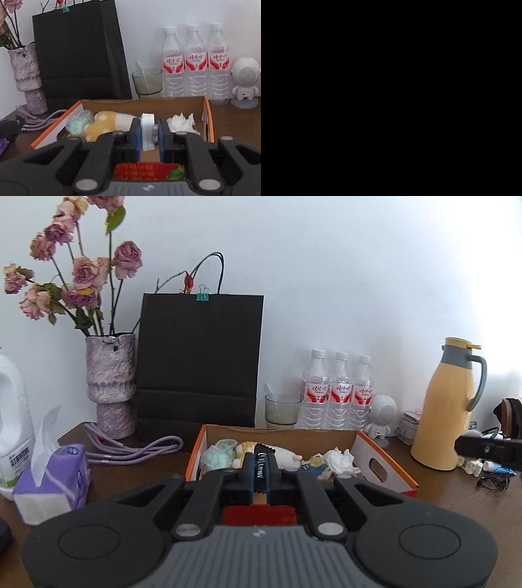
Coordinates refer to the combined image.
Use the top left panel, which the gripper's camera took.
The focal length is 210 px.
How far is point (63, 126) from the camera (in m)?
0.446
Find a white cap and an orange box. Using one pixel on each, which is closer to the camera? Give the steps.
White cap: at (148, 131), depth ≈ 12.7 cm
Orange box: at (208, 119), depth ≈ 37.7 cm
Compare the depths: 12.7 < 37.7
Closer to the camera: white cap
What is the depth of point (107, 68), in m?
0.521
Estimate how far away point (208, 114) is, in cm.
38.6
